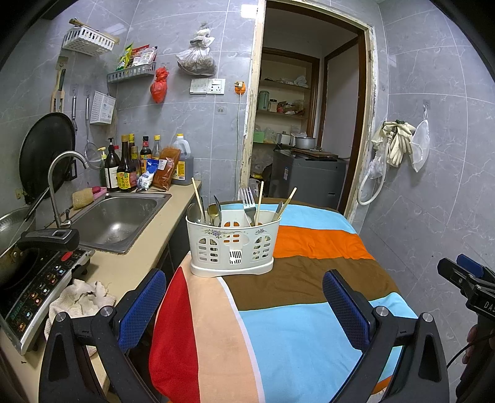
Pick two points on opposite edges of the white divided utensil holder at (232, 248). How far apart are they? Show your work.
Actual span: about 17.3 cm
Edge pixels: (190, 245), (275, 239)
Span in the image = sqrt((275 - 190)^2 + (245 - 239)^2) = 85 px
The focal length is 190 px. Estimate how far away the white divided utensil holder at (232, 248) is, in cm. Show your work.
Depth = focal length * actual span / span in the image = 190 * 17.3 / 85 = 38.7 cm
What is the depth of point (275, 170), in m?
1.723
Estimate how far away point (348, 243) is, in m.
0.548
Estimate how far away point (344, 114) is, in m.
1.366
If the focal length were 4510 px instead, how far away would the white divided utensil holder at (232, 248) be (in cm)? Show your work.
Depth = focal length * actual span / span in the image = 4510 * 17.3 / 85 = 917.9 cm
